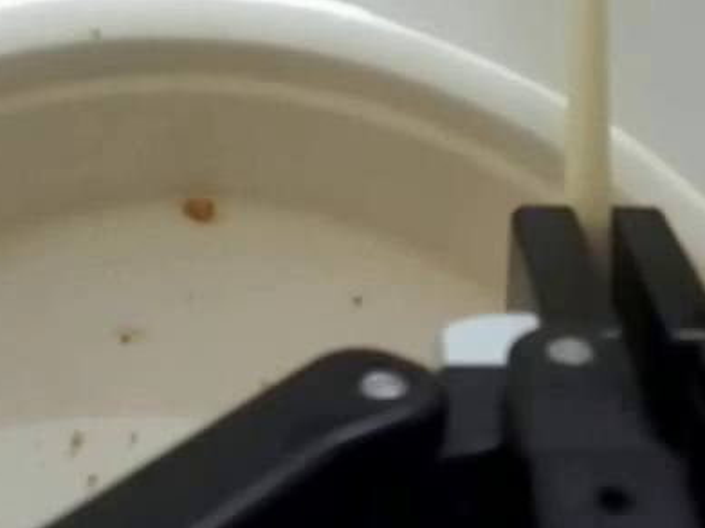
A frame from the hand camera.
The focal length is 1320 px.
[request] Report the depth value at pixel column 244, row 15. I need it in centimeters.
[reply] It's roughly 19.0 cm from the lens.
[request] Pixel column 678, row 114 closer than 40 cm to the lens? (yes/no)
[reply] Yes
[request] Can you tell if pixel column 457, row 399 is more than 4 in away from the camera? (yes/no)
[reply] Yes
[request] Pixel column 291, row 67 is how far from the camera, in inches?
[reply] 7.5 in or so.
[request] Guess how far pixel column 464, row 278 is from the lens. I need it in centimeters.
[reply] It's about 21.1 cm away.
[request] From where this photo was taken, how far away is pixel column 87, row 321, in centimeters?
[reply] Looks like 19.0 cm.
